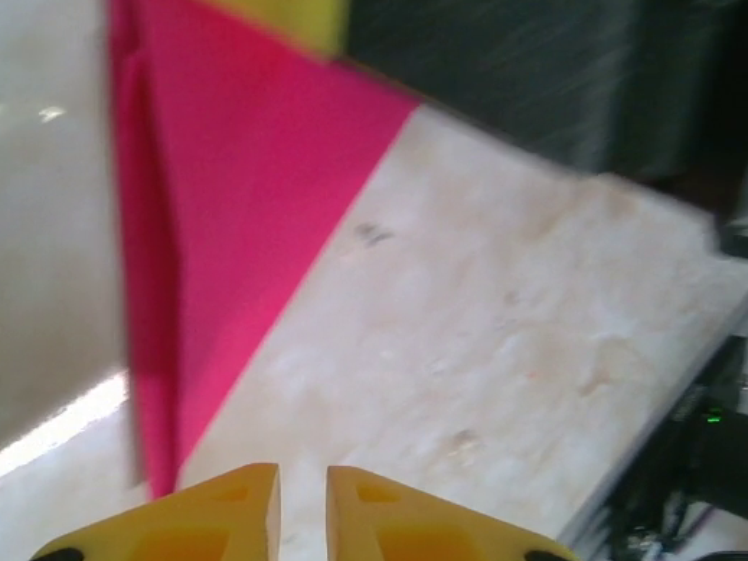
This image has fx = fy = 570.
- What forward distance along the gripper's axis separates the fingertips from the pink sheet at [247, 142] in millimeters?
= 54
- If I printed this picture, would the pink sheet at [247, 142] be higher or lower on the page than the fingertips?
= higher
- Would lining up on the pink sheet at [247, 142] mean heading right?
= no
